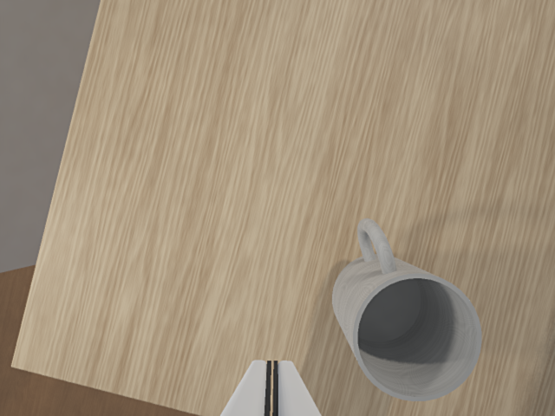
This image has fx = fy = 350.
> Distance and direction, both horizontal and vertical, from the gripper's aim to the surface at (362,109)? Measure in centimetres.
7.9 right and 13.6 up
> Distance and direction, both horizontal and vertical, from the gripper's aim to the surface at (471,231)? Measure in centimetres.
17.6 right and 2.7 up
> Distance and direction, both horizontal and vertical, from the gripper's aim to the surface at (431,387)? Measure in centimetres.
10.3 right and 6.2 down
> Is the mug less than 11 centimeters away from the gripper tips or not? (yes/no)
No.
> Report the distance the surface at (431,387) lies ahead of the fingertips along the gripper's heading. Measure in centimetres. Leave out the unit.
9.4
> In the direction the gripper is pointing, how far off is the surface at (362,109)? Measure in centimetres. Leave out the unit.
19.6
> Along the gripper's pointing direction, how far is the fingertip plane from the surface at (471,231)? Measure in centimetres. Leave out the unit.
18.6
